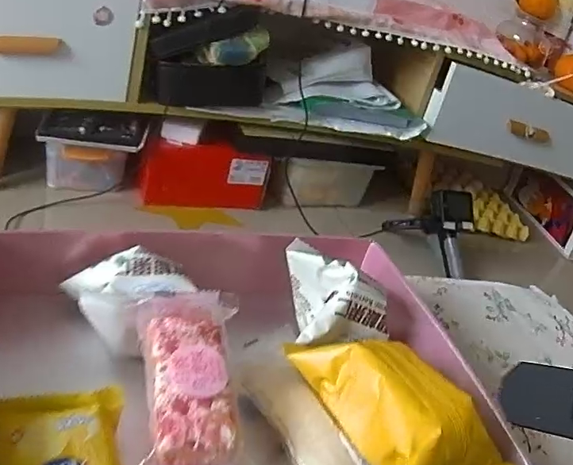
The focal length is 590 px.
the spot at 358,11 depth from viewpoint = 998 mm.
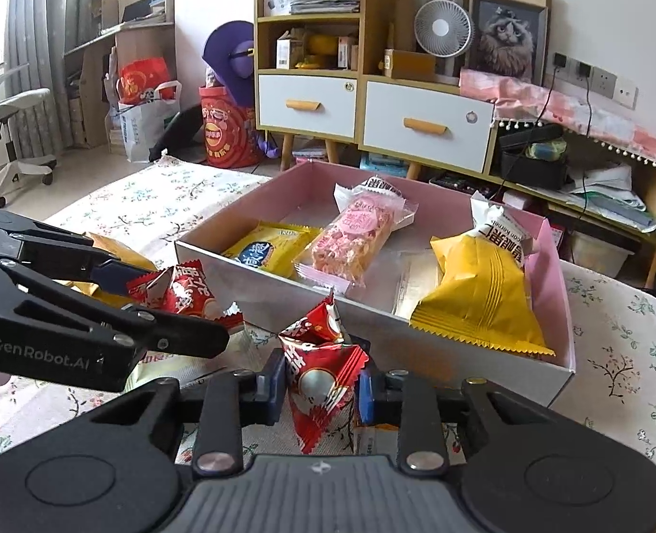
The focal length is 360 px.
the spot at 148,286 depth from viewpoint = 169 mm.
